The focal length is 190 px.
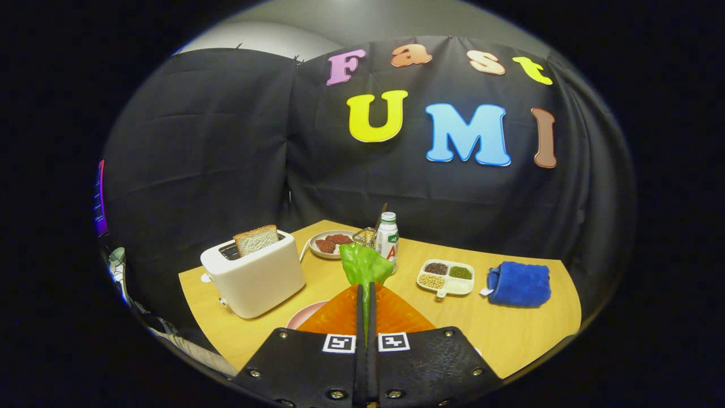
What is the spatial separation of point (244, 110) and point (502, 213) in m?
1.43

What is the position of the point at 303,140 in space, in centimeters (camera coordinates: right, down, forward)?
(-40.1, -50.5, 102.4)

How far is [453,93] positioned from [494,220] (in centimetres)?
63.4

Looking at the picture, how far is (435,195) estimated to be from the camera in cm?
72.9

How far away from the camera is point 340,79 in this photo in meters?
0.82

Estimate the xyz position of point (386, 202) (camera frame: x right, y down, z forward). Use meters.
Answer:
(0.080, -0.049, 0.851)

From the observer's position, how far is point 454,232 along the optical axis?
713 mm

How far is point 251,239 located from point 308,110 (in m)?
1.04

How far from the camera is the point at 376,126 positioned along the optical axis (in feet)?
2.61

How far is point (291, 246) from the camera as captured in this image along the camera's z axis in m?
0.39

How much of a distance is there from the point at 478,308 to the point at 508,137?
0.69m

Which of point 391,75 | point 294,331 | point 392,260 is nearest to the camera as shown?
point 294,331

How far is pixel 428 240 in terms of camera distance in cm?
77.7

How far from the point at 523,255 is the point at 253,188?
1.46 meters

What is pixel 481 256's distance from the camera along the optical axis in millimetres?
544

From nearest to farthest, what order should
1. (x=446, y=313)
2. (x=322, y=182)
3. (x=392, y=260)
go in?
1. (x=446, y=313)
2. (x=392, y=260)
3. (x=322, y=182)

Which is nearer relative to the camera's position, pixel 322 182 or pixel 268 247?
pixel 268 247

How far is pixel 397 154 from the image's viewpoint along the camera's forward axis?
2.558 feet

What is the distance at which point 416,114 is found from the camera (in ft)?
2.27

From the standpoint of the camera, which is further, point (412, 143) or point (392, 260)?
point (412, 143)

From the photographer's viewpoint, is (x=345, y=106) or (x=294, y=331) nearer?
(x=294, y=331)

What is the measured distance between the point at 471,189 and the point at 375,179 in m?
0.43

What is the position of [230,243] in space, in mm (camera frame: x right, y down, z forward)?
(-309, 84, 327)
